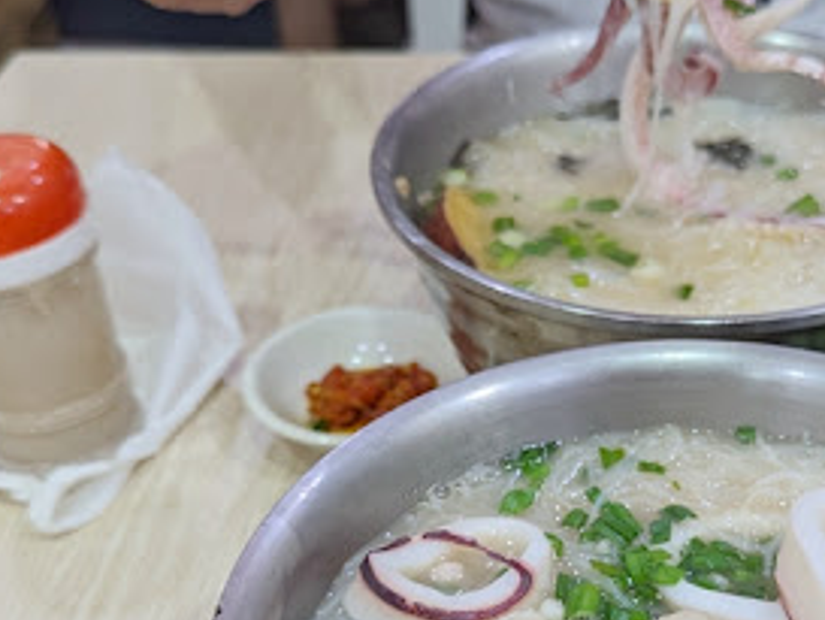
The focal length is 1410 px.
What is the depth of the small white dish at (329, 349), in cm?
50.2
